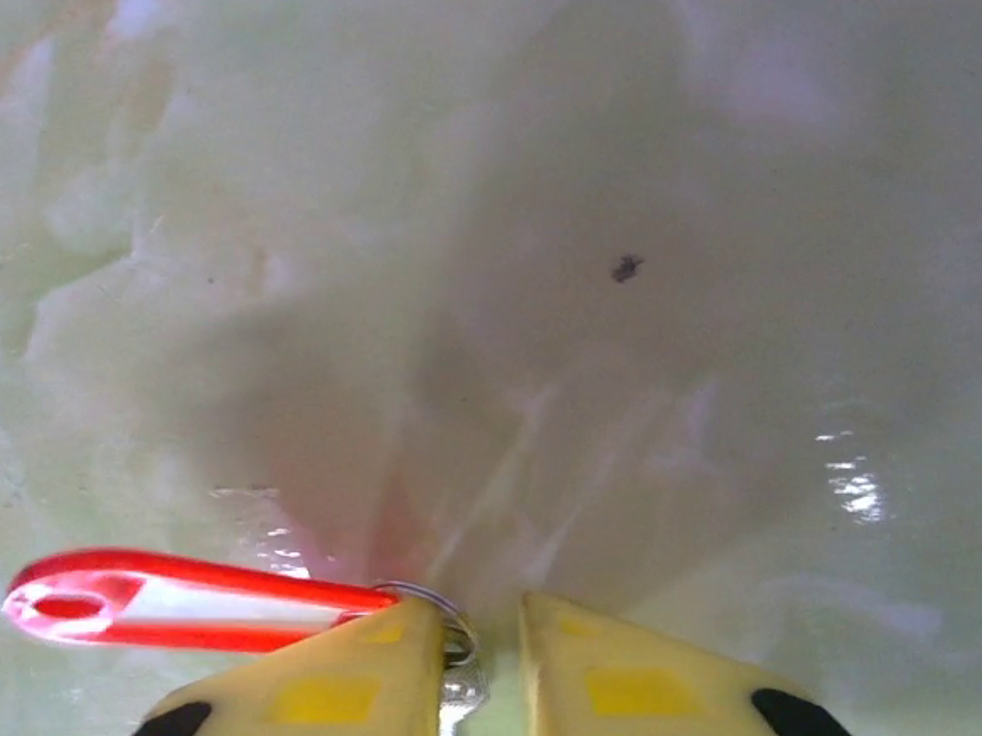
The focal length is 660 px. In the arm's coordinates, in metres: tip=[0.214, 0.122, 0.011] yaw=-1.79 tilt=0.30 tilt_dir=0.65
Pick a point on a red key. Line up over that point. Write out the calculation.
Red key: at (196, 602)
Where the gripper would land: (484, 615)
Gap right in the image ~ -0.040 m
Gap up in the image ~ 0.004 m
Image right, in the arm's axes = (cos(yaw), sin(yaw)) = (cos(-1.79), sin(-1.79)) = (-0.217, -0.976)
Image up, in the arm's axes = (-sin(yaw), cos(yaw)) = (0.976, -0.217)
Move = gap right * image right + gap up * image up = -0.040 * (-0.217, -0.976) + 0.004 * (0.976, -0.217) = (0.013, 0.038) m
Target = tip + move = (0.214, 0.122) + (0.013, 0.038) = (0.227, 0.160) m
Distance to move = sqrt(0.013**2 + 0.038**2) = 0.040 m
Lined up already (within 0.02 m)? 0.040 >= 0.02, so no
